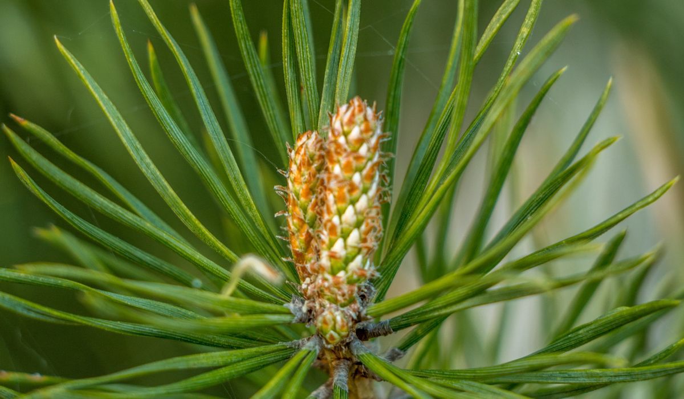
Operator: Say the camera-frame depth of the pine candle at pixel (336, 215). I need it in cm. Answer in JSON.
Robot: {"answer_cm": 13}
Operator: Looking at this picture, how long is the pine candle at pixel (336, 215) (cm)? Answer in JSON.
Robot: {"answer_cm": 4}
